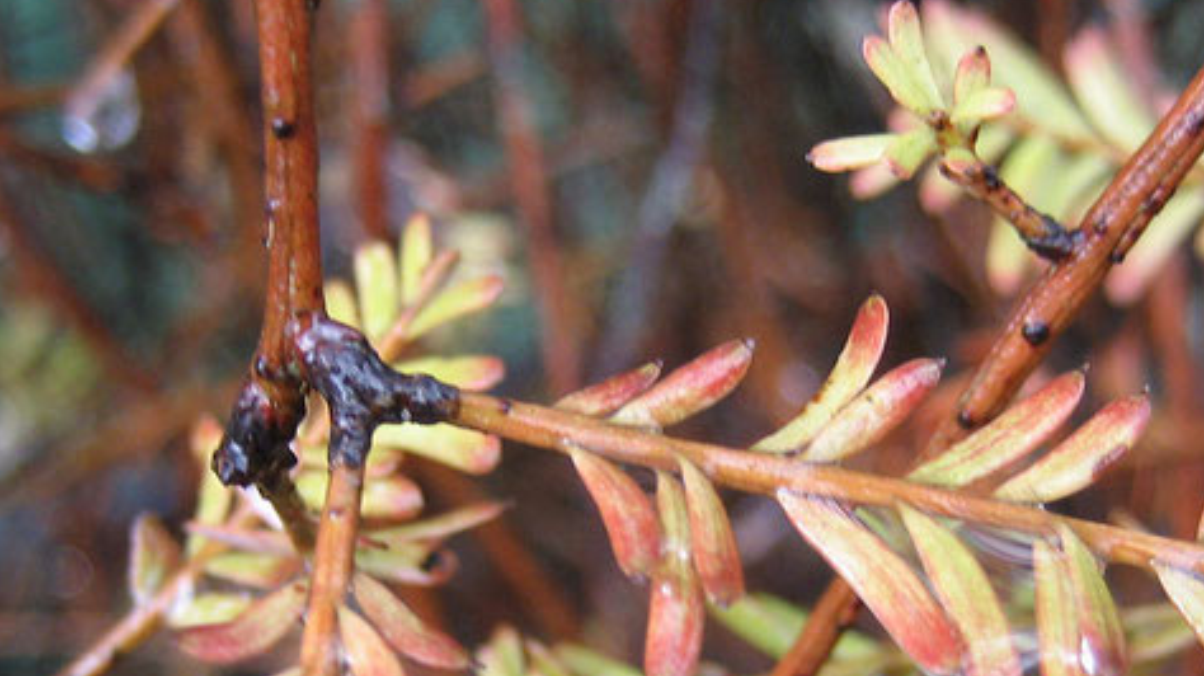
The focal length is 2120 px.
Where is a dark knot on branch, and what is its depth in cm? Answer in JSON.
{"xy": [331, 382], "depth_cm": 11.9}
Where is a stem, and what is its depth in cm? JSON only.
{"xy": [941, 504], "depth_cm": 12.1}
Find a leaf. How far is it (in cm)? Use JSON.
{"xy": [1065, 659], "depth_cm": 11.7}
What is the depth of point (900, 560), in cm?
11.9
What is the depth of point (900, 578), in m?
0.12
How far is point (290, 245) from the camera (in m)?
0.12
